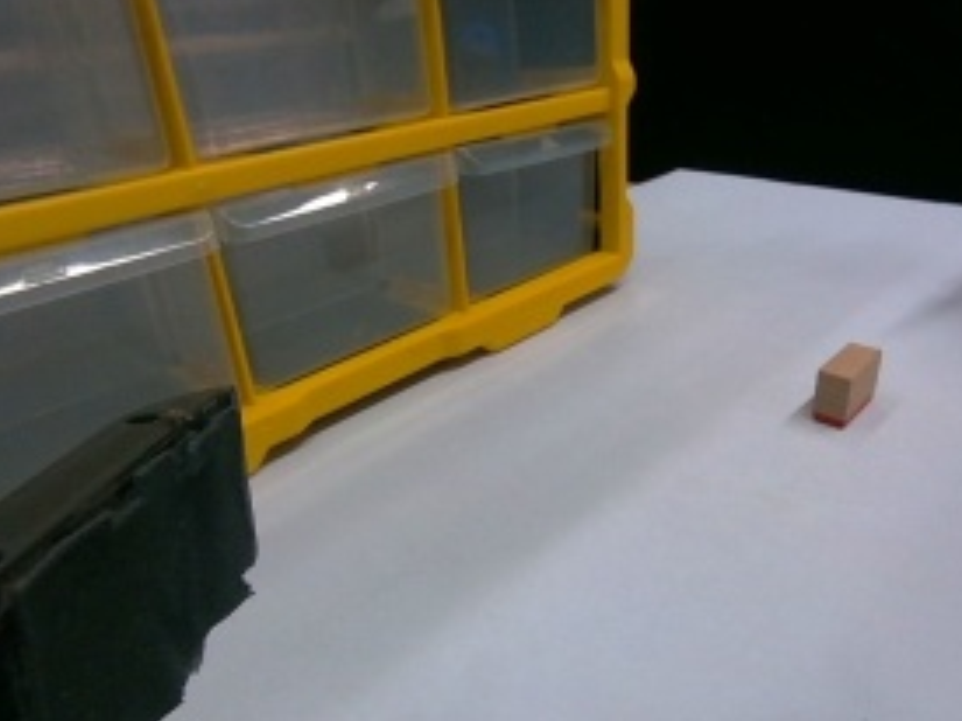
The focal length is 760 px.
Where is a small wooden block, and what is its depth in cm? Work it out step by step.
Position in the image: (848, 372)
Edges: (835, 426), (856, 344)
Size in the image = √((856 - 835)² + (426 - 344)²) = 85 px
True size ≈ 3.8 cm
Depth = focal length × true size / size in the image = 760 × 3.8 / 85 = 34.0 cm
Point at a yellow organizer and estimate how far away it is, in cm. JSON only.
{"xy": [257, 183], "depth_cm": 28.4}
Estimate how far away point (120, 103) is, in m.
0.248
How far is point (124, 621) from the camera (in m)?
0.068
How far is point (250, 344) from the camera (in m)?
0.306
